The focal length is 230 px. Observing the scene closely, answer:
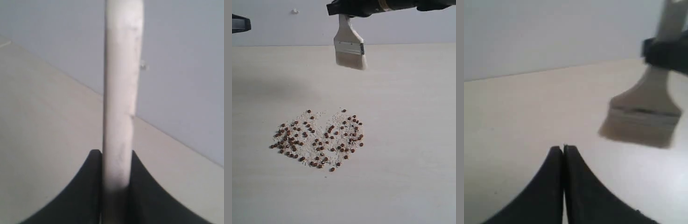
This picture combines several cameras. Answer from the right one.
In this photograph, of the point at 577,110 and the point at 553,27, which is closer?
the point at 553,27

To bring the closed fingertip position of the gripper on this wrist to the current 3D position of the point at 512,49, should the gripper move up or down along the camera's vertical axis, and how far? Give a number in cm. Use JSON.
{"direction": "up", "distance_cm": 14.1}

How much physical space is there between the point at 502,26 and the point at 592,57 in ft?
1.02

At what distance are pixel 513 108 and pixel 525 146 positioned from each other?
0.278ft

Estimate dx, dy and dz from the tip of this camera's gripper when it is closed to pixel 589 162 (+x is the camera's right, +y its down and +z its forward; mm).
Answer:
(31, 64, 301)

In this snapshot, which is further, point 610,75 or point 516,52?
point 610,75

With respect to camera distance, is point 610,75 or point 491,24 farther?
point 610,75

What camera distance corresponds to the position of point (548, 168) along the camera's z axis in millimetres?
93

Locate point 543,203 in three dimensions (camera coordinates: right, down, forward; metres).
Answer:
(-0.010, 0.027, 0.069)

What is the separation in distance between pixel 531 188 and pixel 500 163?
0.954 feet

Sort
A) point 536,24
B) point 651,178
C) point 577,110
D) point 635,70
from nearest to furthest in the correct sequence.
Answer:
point 536,24 < point 651,178 < point 577,110 < point 635,70

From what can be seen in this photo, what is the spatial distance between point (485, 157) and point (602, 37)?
0.39 metres

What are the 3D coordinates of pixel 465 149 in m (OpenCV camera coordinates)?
(-0.165, 0.055, 0.338)

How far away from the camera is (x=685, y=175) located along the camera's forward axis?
485 mm

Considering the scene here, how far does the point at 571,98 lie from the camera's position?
0.52m

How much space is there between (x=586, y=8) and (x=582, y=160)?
405mm

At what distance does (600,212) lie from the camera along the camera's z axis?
64 mm

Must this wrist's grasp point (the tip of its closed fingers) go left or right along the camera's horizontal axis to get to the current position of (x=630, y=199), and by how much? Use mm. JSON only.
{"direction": "right", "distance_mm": 98}

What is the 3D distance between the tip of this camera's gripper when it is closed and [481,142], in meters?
0.28

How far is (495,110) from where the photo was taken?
0.41 m

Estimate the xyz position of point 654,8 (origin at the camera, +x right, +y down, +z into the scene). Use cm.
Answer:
(20.0, -26.3, 59.3)

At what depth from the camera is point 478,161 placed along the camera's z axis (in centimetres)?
33.5

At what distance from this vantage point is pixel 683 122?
610 mm

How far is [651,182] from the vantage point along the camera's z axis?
449mm

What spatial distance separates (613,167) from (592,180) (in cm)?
36.6

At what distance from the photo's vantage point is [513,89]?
46.3 cm

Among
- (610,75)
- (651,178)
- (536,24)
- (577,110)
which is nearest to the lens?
(536,24)
